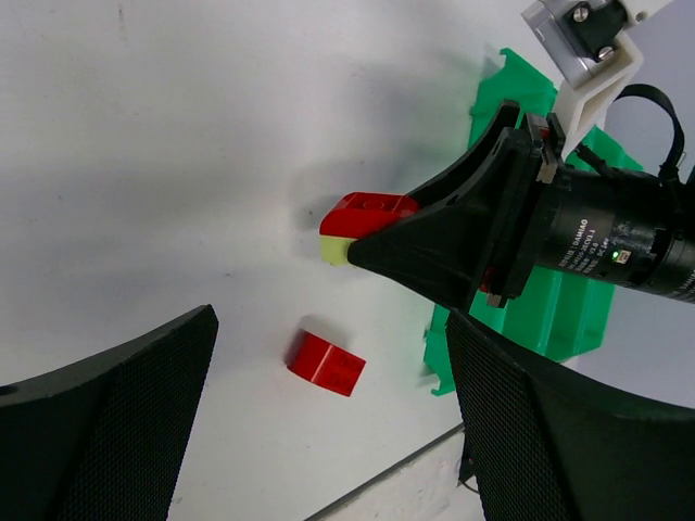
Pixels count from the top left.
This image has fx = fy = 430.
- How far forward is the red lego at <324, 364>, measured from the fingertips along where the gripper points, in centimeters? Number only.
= 6.1
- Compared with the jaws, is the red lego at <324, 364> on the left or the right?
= left
